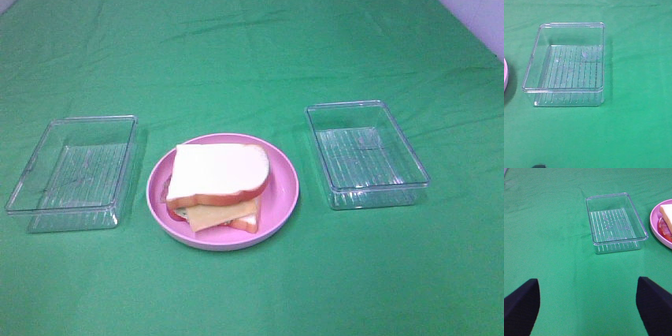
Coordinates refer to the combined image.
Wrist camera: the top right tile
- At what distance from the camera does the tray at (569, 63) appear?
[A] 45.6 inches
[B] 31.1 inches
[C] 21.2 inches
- C
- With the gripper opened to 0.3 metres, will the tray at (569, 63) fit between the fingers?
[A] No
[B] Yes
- B
